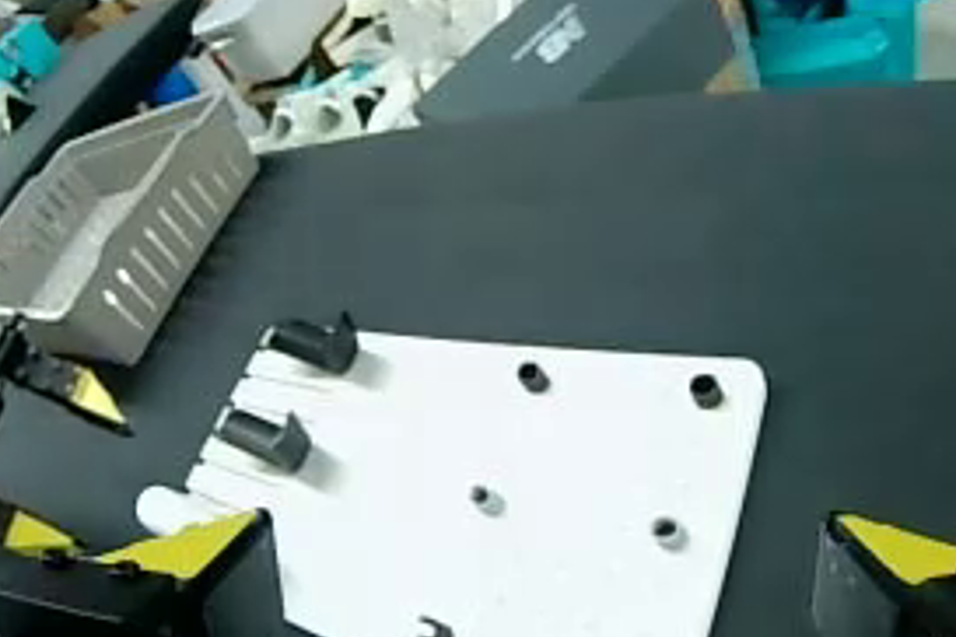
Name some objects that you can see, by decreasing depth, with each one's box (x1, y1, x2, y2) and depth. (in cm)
black plastic part: [266, 312, 357, 374], 37.4 cm
black plastic part: [217, 406, 312, 472], 33.1 cm

